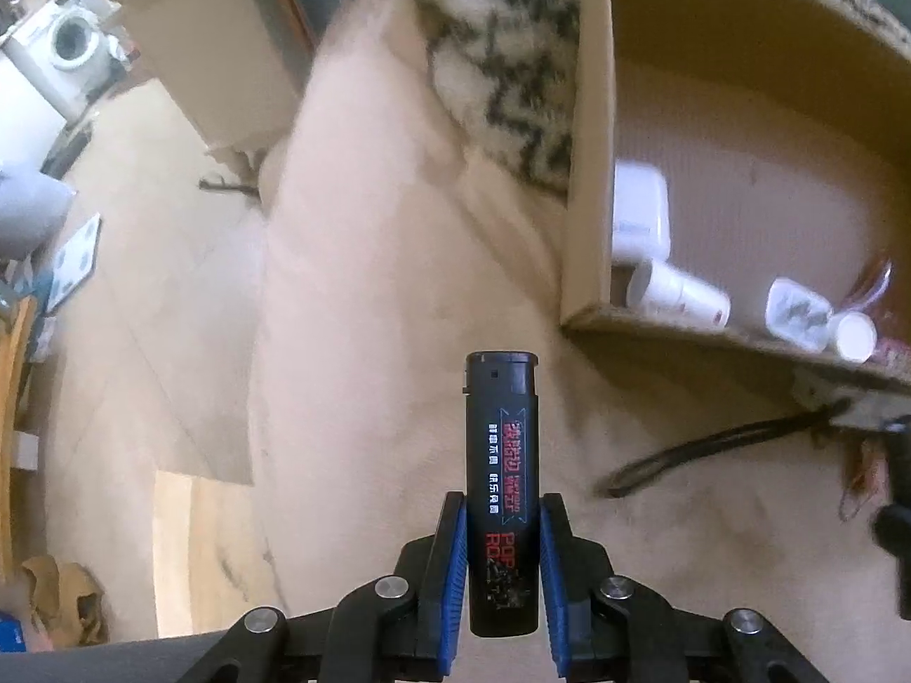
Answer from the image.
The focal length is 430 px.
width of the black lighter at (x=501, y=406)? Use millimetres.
18 millimetres.
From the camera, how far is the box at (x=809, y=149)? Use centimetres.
20.1 centimetres.
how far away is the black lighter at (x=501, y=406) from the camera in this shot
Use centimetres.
11.3 centimetres.
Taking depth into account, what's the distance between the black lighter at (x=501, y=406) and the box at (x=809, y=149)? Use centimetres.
27.9 centimetres.
